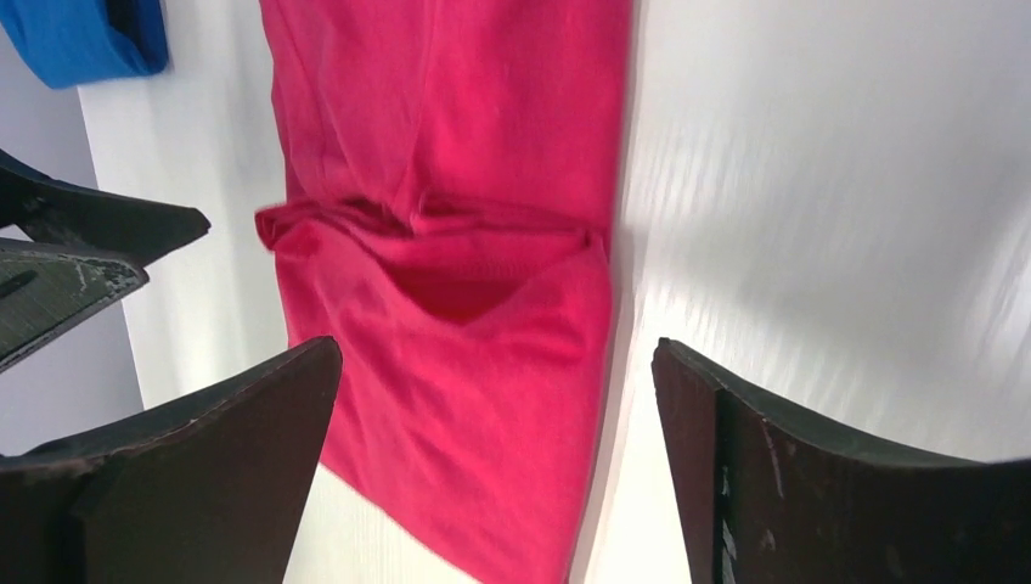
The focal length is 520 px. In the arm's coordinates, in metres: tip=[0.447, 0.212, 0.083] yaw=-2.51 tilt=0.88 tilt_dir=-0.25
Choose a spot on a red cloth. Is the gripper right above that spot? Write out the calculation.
Red cloth: pixel (449, 100)
Going straight down, the gripper lands at: (582, 311)
Error right in the image ≈ -0.055 m
Error up in the image ≈ 0.076 m
Image right, in the arm's axes = (cos(yaw), sin(yaw)) = (cos(-2.51), sin(-2.51)) = (-0.807, -0.590)
Image up, in the arm's axes = (-sin(yaw), cos(yaw)) = (0.590, -0.807)
Move = error right × image right + error up × image up = -0.055 × (-0.807, -0.590) + 0.076 × (0.590, -0.807) = (0.089, -0.029) m
Goal = tip + move = (0.447, 0.212) + (0.089, -0.029) = (0.536, 0.183) m
Length of the move = √(0.089² + (-0.029)²) = 0.094 m
Lined up (within 0.02 m)? 0.094 ≥ 0.02, so no
